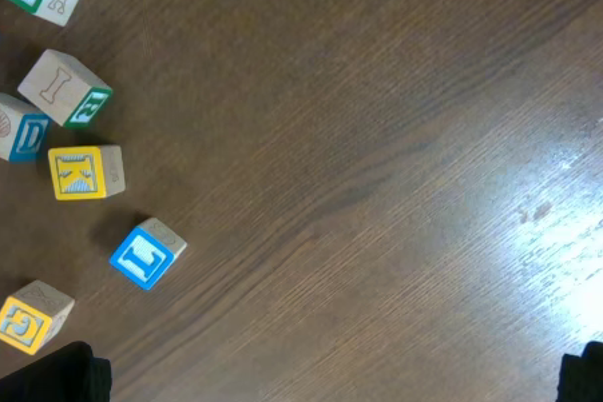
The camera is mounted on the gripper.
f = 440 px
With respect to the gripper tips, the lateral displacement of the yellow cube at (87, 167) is 13 cm to the left.
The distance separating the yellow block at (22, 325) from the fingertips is 26 cm.
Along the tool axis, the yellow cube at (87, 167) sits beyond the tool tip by 17 cm.
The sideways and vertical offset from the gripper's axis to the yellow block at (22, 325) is 18 cm to the left and 11 cm down.
